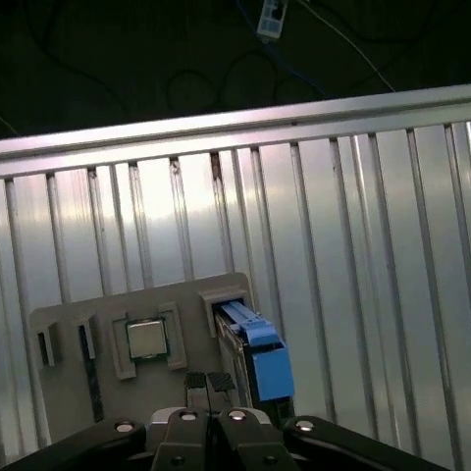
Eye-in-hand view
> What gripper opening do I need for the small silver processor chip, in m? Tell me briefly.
Looks like 0.033 meters.
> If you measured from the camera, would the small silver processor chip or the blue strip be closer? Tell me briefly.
The blue strip is in front.
